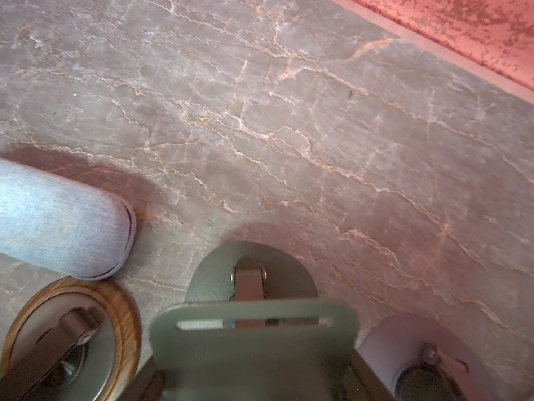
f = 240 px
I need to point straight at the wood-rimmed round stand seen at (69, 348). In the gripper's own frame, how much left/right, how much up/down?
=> Left 106 mm, then down 46 mm.
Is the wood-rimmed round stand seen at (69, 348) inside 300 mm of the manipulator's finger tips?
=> Yes.
